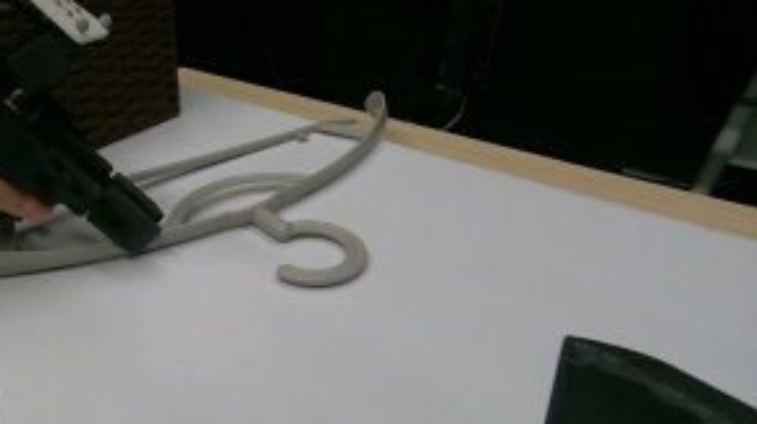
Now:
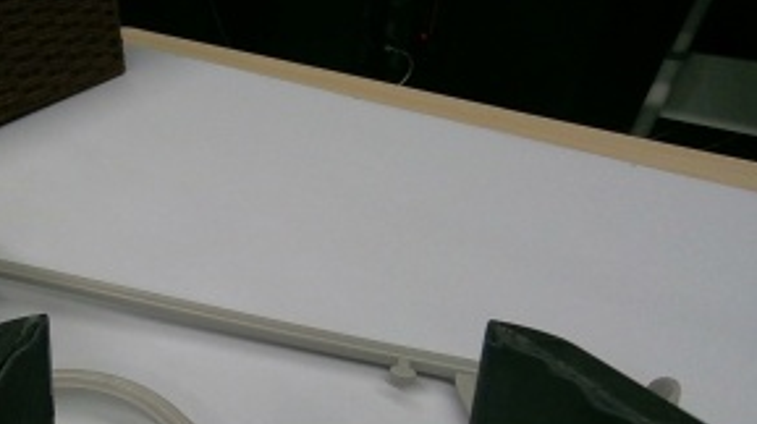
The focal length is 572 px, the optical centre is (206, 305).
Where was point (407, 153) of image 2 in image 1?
[461, 206]
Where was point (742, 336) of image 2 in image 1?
out of view
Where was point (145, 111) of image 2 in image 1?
[197, 154]
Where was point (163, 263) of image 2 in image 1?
[211, 311]
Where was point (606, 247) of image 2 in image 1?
[673, 316]
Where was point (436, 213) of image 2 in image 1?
[490, 271]
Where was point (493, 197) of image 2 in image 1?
[551, 257]
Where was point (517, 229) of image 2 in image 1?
[576, 292]
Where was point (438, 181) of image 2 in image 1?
[493, 238]
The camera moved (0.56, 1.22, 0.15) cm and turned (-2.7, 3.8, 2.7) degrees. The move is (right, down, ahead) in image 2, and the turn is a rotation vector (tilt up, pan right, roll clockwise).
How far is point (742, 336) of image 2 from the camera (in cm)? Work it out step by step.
In image 1: out of view, so can't triangulate
Estimated depth ≈ 24.7 cm
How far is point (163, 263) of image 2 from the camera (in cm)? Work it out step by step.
In image 1: (211, 311)
Lens distortion: small
With the camera's turn undone = (211, 311) rotated by (2.7, -3.8, -2.7) degrees = (173, 285)
Shift in y = 285 - 263 = 22 px
Pixels from centre = 285 - 305 = -20 px
Depth = (focal length · move down - pixels from centre · move ahead) / shift = (572 · 1.22 - (-20) · 0.15) / 22 = (697.84 - (-3)) / 22 = 700.84 / 22 = 31.9 cm
